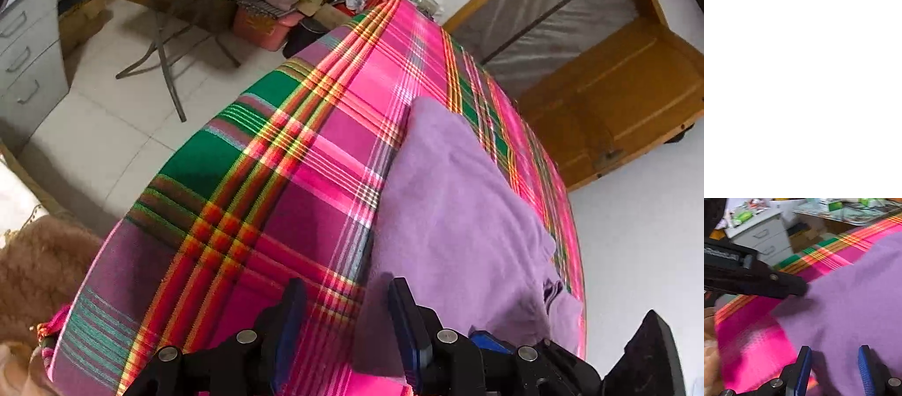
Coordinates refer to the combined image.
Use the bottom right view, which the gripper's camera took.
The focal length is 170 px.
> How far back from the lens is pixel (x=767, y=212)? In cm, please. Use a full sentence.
The camera sees pixel (x=767, y=212) at a depth of 111.7cm.
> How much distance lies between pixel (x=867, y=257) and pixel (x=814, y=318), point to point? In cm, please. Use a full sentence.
The distance separating pixel (x=867, y=257) and pixel (x=814, y=318) is roughly 9.7cm.
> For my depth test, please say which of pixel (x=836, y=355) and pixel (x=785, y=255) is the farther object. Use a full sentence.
Comparing how far pixel (x=836, y=355) and pixel (x=785, y=255) are from the camera, the farther is pixel (x=785, y=255).
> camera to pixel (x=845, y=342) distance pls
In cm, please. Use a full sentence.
The photo places pixel (x=845, y=342) at a depth of 13.1cm.
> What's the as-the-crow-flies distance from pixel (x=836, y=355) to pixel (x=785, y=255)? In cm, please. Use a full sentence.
Pixel (x=836, y=355) and pixel (x=785, y=255) sit about 121.8cm from each other.
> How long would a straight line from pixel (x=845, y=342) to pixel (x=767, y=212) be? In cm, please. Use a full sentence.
A string stretched from pixel (x=845, y=342) to pixel (x=767, y=212) would measure 122.4cm.
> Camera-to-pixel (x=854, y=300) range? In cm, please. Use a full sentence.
In this image, the depth of pixel (x=854, y=300) is roughly 15.8cm.
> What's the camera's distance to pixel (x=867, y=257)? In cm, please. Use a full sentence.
Pixel (x=867, y=257) is at a depth of 18.5cm.
